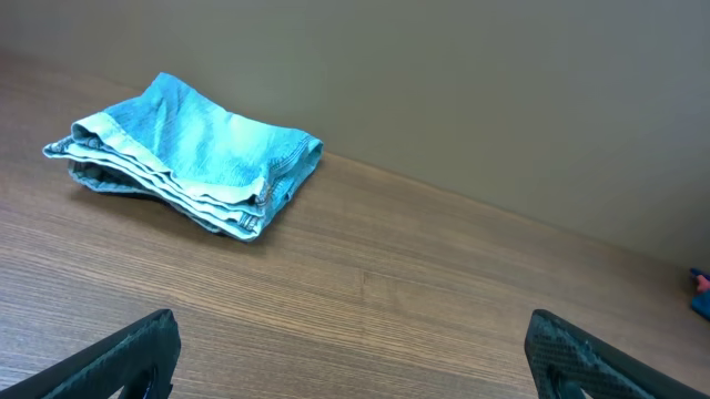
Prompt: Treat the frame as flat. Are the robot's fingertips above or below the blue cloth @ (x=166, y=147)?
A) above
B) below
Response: B

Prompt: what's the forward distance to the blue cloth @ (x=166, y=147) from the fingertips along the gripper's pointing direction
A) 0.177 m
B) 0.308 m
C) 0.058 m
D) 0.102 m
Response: B

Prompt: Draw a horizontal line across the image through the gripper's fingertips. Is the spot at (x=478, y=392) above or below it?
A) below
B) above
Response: A

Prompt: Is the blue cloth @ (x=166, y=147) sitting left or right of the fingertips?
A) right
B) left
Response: B

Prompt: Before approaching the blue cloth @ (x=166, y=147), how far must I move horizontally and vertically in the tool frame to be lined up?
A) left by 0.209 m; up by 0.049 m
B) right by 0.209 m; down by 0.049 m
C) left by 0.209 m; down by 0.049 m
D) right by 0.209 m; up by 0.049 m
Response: C

